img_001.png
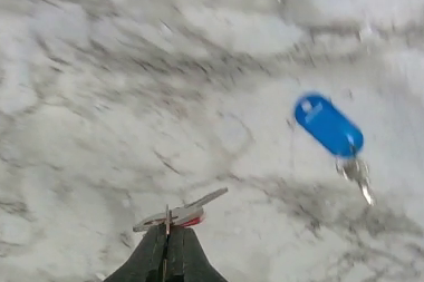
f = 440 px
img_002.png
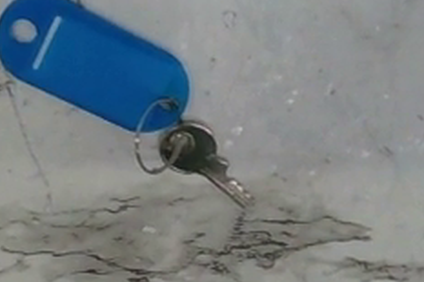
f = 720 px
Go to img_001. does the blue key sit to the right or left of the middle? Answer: right
